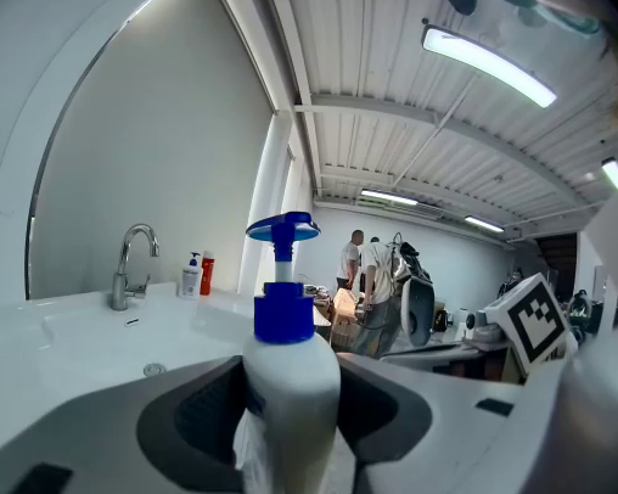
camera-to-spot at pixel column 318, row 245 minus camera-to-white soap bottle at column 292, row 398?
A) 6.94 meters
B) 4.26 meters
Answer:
B
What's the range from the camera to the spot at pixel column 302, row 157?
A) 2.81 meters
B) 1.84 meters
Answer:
A
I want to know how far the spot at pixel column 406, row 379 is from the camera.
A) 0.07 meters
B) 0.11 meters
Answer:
A
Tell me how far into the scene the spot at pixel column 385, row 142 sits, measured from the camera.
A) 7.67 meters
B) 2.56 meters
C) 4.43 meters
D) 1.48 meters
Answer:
B
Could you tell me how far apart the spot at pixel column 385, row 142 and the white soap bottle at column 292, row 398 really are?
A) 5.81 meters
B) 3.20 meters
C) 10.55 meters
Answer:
B
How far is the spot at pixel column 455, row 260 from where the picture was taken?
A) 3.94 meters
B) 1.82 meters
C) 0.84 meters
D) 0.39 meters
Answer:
A
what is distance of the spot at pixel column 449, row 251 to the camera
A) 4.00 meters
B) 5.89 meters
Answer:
A
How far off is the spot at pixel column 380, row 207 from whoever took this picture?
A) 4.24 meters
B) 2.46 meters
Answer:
A
